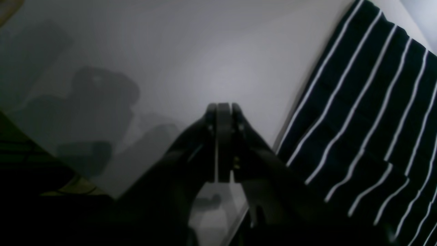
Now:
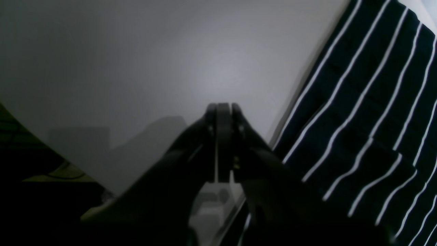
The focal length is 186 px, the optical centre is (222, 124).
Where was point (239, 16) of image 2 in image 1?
[237, 44]
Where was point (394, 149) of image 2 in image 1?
[385, 160]
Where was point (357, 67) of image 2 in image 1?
[346, 84]
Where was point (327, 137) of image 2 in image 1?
[322, 149]
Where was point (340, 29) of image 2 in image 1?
[329, 51]
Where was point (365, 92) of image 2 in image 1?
[355, 106]
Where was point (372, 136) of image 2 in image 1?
[363, 148]
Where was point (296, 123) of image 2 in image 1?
[292, 137]
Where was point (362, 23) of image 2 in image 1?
[350, 44]
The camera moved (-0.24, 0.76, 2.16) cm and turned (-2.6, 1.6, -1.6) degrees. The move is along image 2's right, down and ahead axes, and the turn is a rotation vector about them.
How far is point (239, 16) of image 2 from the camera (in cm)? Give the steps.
Match in image 1: (237, 44)
Lens distortion: small
With the camera's turn undone = (237, 44) rotated by (2.6, -1.6, 1.6) degrees = (234, 34)
Parallax in y = 34 - 16 = 18 px
Pixels from centre = 34 - 124 = -90 px
Depth = (focal length * move down - pixels from centre * move ahead) / parallax = (186 * 0.76 - (-90) * 2.16) / 18 = (141.36 - (-194.4)) / 18 = 335.76 / 18 = 18.7 cm
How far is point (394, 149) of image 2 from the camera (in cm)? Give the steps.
Match in image 1: (385, 160)
Lens distortion: small
With the camera's turn undone = (385, 160) rotated by (2.6, -1.6, 1.6) degrees = (374, 155)
Parallax in x = 374 - 394 = -20 px
Pixels from centre = 374 - 222 = 152 px
Depth = (focal length * move right - pixels from centre * move ahead) / parallax = (186 * (-0.24) - 152 * 2.16) / (-20) = (-44.64 - 328.32) / (-20) = -372.96 / (-20) = 18.6 cm
